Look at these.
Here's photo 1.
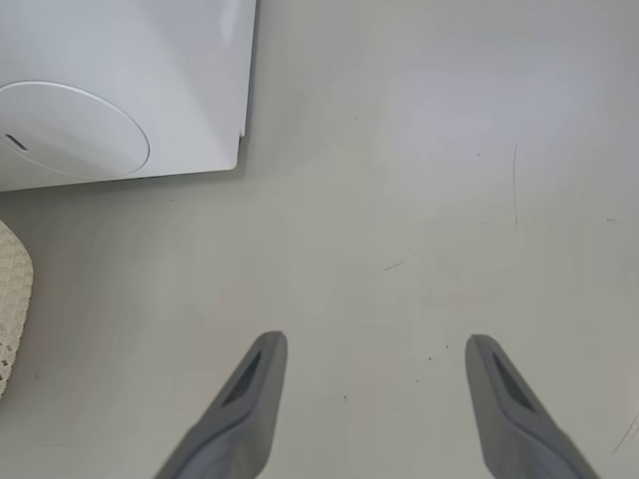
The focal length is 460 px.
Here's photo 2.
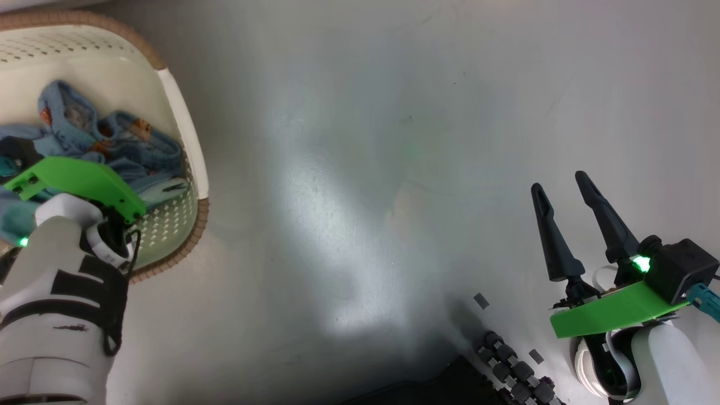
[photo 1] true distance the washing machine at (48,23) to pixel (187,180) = 6.1 inches
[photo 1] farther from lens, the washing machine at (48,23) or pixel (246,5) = pixel (246,5)
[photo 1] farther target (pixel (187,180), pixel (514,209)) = pixel (187,180)
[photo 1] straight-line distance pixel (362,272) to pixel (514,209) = 4.8 inches
